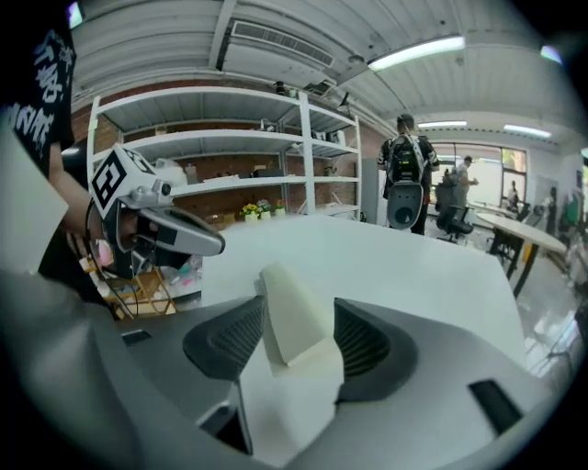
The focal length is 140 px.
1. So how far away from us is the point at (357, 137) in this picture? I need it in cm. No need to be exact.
172 cm or so.
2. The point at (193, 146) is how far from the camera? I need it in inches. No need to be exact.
It's 40 in away.
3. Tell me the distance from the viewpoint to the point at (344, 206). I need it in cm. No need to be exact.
That's 209 cm.
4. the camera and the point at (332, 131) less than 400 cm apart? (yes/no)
yes
